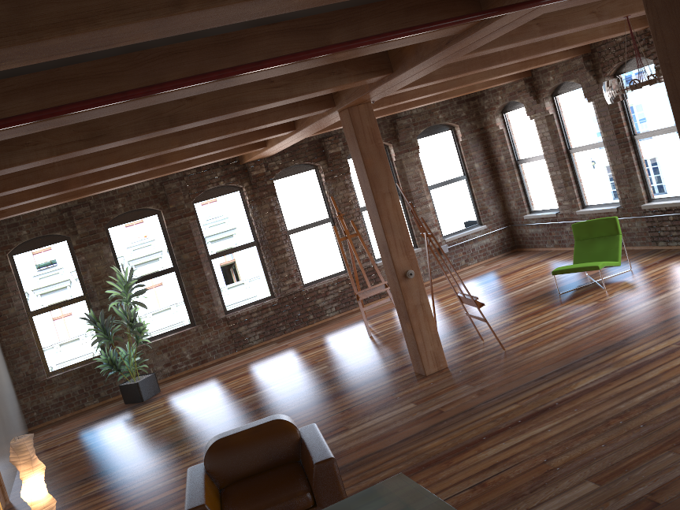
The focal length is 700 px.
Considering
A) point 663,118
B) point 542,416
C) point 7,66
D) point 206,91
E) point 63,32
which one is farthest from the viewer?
point 663,118

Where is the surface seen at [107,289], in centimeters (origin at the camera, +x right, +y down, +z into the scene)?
(-375, 56, 1123)

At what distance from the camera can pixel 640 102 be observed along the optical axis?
1025 centimetres

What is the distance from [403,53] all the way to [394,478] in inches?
135

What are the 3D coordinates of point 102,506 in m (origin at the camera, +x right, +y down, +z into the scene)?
(-2.28, 2.41, 6.79)

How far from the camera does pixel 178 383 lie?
11.1 m

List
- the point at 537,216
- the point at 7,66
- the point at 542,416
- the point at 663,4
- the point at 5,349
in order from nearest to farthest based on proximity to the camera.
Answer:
the point at 7,66 → the point at 663,4 → the point at 542,416 → the point at 5,349 → the point at 537,216

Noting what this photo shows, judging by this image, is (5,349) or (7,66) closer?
(7,66)

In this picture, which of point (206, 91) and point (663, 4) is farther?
point (206, 91)

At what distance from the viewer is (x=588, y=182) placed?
1174 centimetres

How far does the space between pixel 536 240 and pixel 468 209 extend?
4.64 feet

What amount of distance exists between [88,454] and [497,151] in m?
9.01

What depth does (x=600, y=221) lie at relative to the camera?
9861 mm

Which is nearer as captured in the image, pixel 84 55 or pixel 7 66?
pixel 7 66

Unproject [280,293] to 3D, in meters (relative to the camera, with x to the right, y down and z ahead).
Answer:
(-1.04, 0.67, 12.27)

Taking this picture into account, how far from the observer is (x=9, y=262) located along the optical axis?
10.8 m

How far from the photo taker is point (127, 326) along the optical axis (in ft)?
35.9

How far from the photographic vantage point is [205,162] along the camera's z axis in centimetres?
988

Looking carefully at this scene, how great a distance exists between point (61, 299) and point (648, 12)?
9.87 m

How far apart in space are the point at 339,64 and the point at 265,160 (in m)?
6.33

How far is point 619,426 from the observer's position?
5.33 meters

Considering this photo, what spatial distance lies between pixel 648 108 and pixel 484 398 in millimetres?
5824

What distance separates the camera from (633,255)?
10.7 m
